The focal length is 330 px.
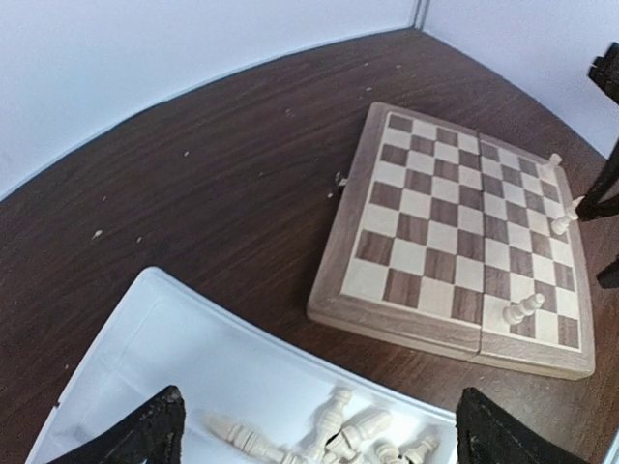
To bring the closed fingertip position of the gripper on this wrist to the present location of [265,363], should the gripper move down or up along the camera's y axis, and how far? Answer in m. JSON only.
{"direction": "down", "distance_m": 0.042}

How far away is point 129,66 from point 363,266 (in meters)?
0.42

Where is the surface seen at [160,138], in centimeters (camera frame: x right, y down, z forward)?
(-20.3, -13.2, 37.1)

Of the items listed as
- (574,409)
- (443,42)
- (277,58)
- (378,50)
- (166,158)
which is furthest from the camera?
(443,42)

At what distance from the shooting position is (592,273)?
0.30 meters

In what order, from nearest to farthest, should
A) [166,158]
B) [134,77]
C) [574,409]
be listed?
[574,409] < [166,158] < [134,77]

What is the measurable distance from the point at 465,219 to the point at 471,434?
0.827 ft

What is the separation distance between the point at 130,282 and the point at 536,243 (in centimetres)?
40.6

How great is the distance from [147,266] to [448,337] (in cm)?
27.2

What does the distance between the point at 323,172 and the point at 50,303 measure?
0.32 meters

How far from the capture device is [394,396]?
197 millimetres

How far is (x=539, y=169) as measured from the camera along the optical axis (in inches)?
13.92

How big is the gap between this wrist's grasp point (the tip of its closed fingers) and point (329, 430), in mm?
139

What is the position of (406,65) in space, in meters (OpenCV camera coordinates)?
(0.157, -0.315, 0.510)

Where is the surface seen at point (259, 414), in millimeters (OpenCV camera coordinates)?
(-44, 128, 216)

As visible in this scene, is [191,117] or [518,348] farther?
[191,117]

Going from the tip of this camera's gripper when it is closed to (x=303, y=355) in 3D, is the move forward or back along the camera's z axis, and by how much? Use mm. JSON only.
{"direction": "forward", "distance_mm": 116}

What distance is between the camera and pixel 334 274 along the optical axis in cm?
26.0

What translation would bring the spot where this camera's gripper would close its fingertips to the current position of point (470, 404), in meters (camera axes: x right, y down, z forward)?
(0.045, -0.003, -0.010)

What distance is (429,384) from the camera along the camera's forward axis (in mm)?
239

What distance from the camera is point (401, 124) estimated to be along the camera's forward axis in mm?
370

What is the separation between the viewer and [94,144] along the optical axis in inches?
14.35

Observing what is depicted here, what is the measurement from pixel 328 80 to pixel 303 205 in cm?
25.0

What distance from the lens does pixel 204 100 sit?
16.44 inches

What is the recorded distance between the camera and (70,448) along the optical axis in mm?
165

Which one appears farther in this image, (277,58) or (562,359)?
(277,58)

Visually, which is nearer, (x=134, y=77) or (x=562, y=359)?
(x=562, y=359)
